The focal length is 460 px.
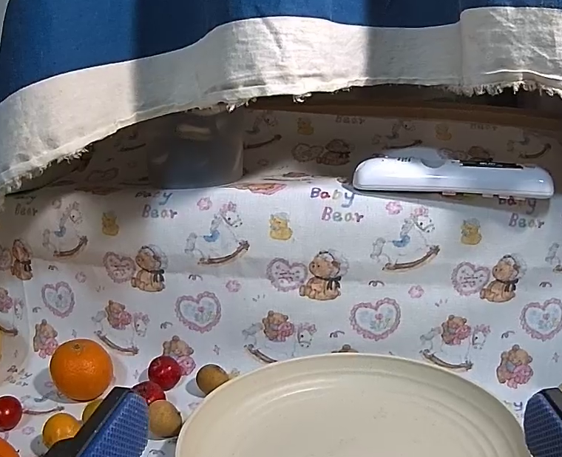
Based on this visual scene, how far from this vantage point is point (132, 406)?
0.096 meters

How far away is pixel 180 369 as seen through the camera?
0.330 meters

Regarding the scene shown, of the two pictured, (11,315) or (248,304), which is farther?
(11,315)

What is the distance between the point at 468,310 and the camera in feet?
1.013

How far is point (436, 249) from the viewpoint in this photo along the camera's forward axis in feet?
0.989

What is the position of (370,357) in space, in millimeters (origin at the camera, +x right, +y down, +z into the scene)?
(63, 93, 314)

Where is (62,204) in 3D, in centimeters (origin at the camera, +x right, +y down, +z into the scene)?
(-17.9, -2.2, 34.2)

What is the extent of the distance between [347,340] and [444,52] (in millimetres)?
230

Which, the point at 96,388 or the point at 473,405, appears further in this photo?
the point at 96,388

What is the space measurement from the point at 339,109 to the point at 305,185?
0.146 m

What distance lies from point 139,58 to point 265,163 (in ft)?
0.529

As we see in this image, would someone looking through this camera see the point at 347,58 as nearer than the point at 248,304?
Yes

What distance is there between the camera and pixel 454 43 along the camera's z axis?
299 millimetres

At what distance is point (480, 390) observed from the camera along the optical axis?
0.854ft

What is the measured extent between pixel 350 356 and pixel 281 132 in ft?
0.726

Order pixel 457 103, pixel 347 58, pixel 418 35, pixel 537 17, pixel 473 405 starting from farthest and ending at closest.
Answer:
1. pixel 457 103
2. pixel 418 35
3. pixel 347 58
4. pixel 473 405
5. pixel 537 17

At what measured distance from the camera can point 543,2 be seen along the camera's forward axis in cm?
20.7

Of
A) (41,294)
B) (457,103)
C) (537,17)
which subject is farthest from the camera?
(457,103)

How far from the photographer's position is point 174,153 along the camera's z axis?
33.5 centimetres

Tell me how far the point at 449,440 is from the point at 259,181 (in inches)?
9.29

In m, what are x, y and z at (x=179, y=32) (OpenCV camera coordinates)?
(-0.070, -0.130, 0.277)

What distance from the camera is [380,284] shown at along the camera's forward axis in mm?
315

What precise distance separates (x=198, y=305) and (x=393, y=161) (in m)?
0.177
